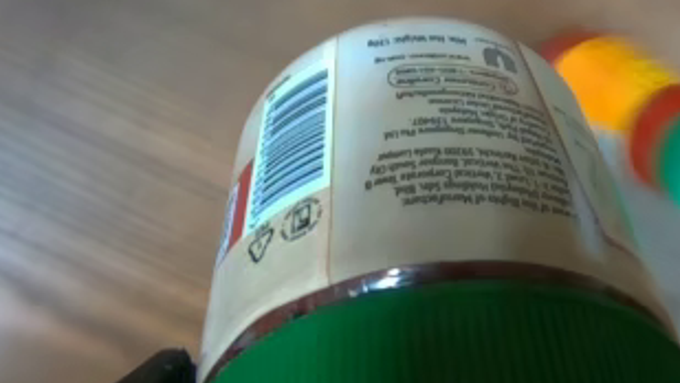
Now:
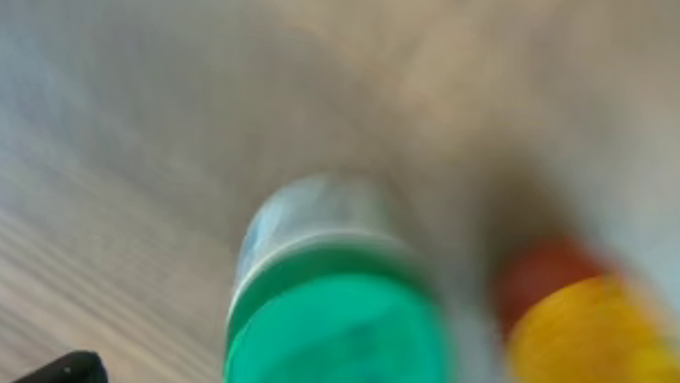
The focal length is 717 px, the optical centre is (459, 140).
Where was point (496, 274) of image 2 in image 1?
hidden
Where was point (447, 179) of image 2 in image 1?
[474, 3]
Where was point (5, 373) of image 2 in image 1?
[204, 212]
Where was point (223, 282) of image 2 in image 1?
hidden
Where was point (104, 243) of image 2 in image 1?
[247, 104]
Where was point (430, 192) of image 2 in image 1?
[463, 16]
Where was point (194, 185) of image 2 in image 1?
[297, 48]
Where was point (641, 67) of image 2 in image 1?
out of view
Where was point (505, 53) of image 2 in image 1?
out of view
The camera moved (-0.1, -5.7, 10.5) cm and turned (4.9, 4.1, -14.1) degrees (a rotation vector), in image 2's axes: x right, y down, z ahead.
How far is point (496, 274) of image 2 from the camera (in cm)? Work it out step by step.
Match in image 1: hidden, so can't triangulate
Depth ≈ 30.9 cm
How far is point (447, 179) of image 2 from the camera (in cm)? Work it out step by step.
Match in image 1: (474, 3)
Lens distortion: small
With the camera's turn undone = (474, 3) rotated by (-4.9, -4.1, 14.1) degrees = (448, 67)
Disparity in y = 67 - 179 = -112 px
Pixels from centre = 67 - 140 = -73 px
Depth = (focal length · move down - pixels from centre · move ahead) / disparity = (717 · (-5.7) - (-73) · 10.5) / (-112) = (-4086.9 - (-766.5)) / (-112) = -3320.4 / (-112) = 29.6 cm
